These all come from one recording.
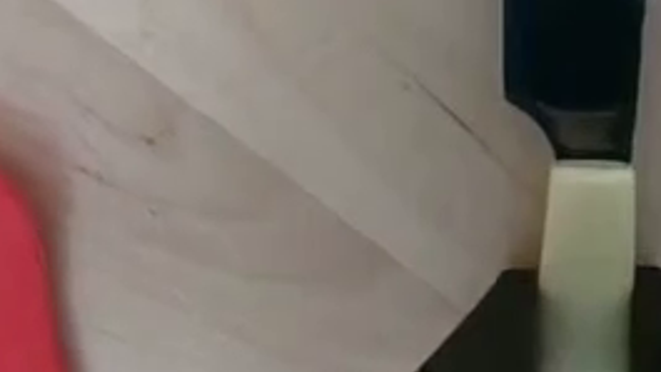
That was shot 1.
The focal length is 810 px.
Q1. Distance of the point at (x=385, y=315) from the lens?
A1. Roughly 10.4cm

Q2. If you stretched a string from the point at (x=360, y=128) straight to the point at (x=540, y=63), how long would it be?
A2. Roughly 2.3cm

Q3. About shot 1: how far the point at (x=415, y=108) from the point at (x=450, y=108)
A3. Roughly 0.4cm

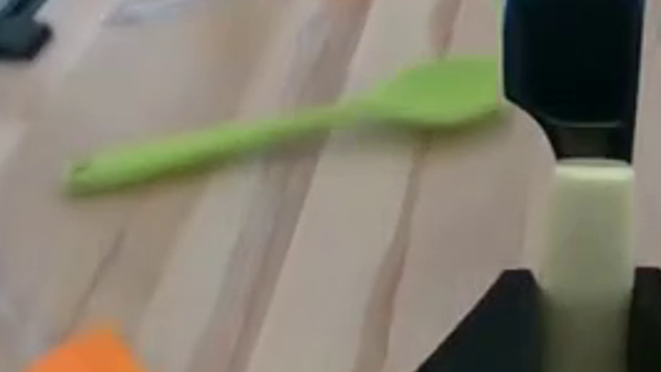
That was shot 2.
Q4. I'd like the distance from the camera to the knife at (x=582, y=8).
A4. Roughly 8.5cm

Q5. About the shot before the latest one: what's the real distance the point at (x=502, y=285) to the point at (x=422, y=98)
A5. Roughly 2.6cm

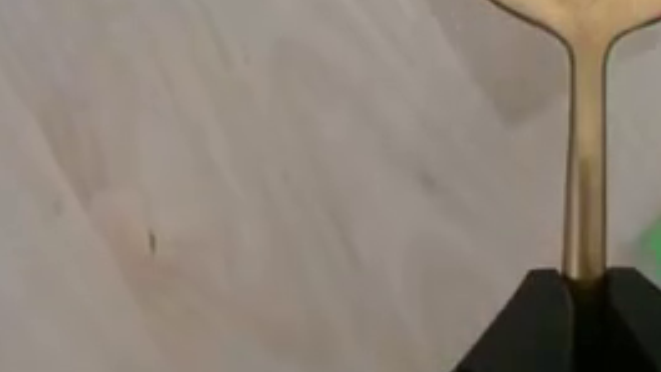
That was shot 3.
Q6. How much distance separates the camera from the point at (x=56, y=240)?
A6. Roughly 20.4cm

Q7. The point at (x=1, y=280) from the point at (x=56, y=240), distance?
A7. Roughly 1.5cm

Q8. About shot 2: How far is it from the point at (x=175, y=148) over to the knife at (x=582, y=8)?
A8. Roughly 29.8cm

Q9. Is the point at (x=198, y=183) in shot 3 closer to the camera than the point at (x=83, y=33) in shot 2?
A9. Yes

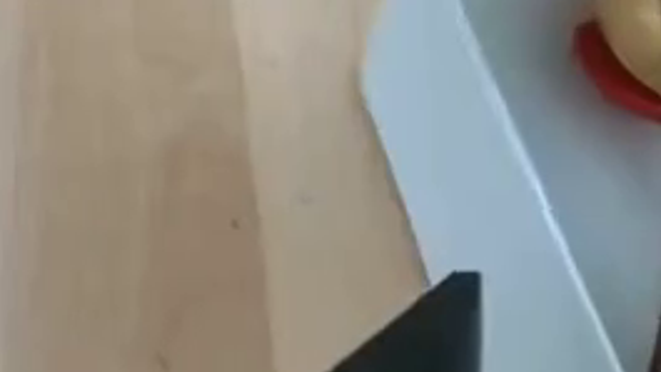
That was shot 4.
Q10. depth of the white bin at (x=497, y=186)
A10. Roughly 15.2cm

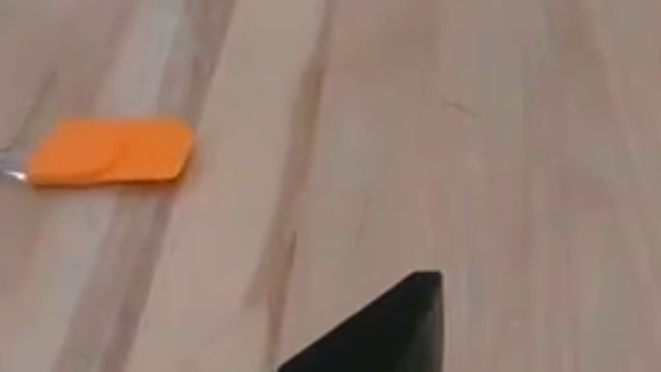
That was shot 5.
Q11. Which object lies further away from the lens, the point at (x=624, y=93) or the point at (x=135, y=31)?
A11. The point at (x=135, y=31)

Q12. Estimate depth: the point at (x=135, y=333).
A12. Roughly 28.0cm

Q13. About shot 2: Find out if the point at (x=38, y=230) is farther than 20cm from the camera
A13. Yes

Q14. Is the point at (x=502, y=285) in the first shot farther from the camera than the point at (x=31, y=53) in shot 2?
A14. No

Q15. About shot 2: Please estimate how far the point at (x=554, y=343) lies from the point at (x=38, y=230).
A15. Roughly 30.6cm

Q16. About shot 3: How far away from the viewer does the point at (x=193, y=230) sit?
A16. Roughly 19.9cm

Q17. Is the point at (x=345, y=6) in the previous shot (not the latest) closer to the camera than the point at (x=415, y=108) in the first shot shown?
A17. No

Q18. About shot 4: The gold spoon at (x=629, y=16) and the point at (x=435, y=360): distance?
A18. Roughly 15.6cm

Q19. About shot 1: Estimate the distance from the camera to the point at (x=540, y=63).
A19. Roughly 8.1cm

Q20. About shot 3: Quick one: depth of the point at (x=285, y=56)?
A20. Roughly 20.3cm

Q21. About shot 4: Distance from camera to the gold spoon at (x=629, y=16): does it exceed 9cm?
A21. Yes

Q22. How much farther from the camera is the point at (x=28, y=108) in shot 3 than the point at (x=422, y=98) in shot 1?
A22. 12.1cm

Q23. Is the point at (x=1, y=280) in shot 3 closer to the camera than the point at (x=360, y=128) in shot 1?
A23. No

